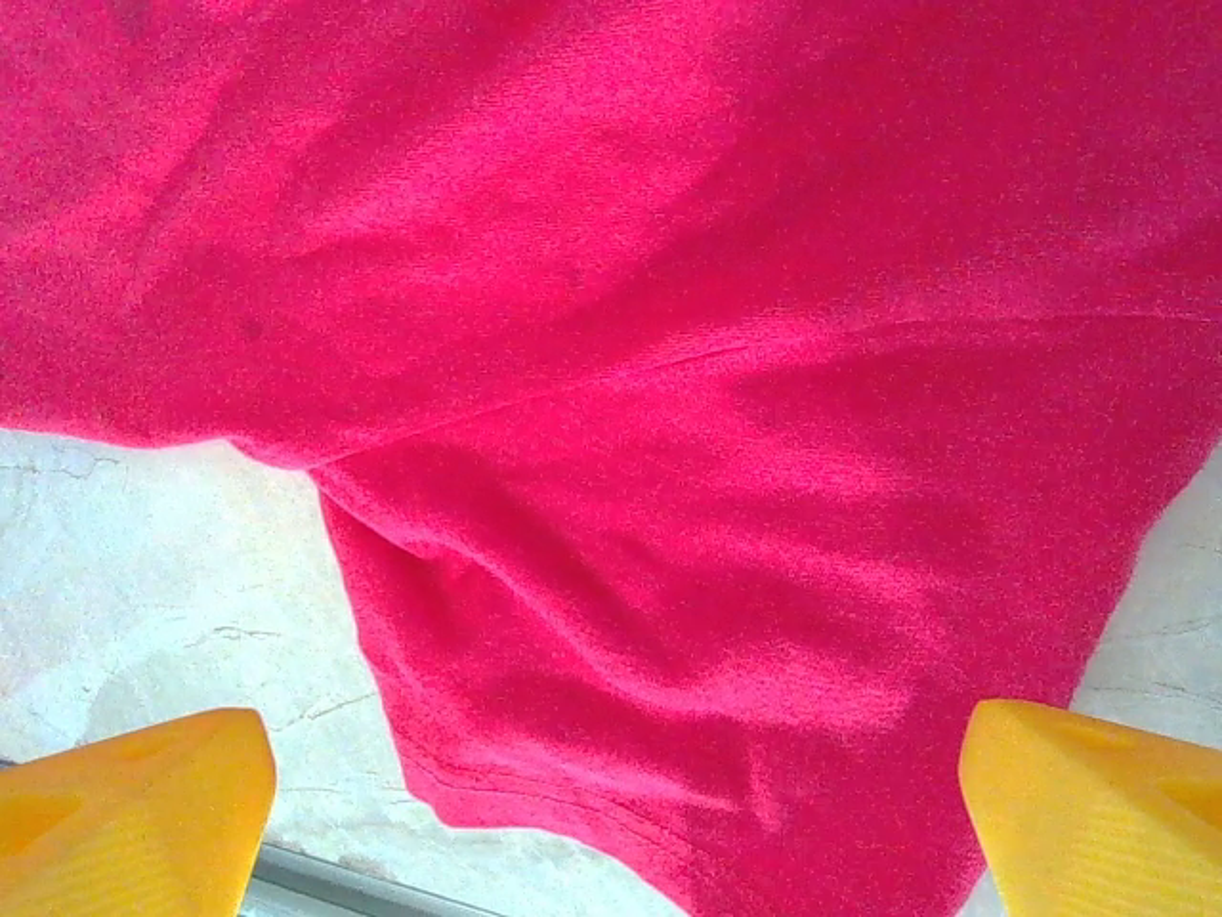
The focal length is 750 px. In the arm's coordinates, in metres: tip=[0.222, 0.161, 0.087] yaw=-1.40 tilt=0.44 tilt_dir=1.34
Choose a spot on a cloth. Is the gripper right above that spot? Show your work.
Cloth: pixel (736, 367)
Spot straight below the gripper: (757, 528)
Gap right in the picture ≈ -0.005 m
Gap up in the picture ≈ 0.034 m
Picture right, in the arm's axes = (cos(yaw), sin(yaw)) = (cos(-1.40), sin(-1.40)) = (0.170, -0.985)
Picture up, in the arm's axes = (-sin(yaw), cos(yaw)) = (0.985, 0.170)
Move = gap right × picture right + gap up × picture up = -0.005 × (0.170, -0.985) + 0.034 × (0.985, 0.170) = (0.033, 0.011) m
New position = tip + move = (0.222, 0.161) + (0.033, 0.011) = (0.255, 0.172) m
Length of the move = √(0.033² + 0.011²) = 0.035 m
Lined up (within 0.02 m)? 0.035 ≥ 0.02, so no
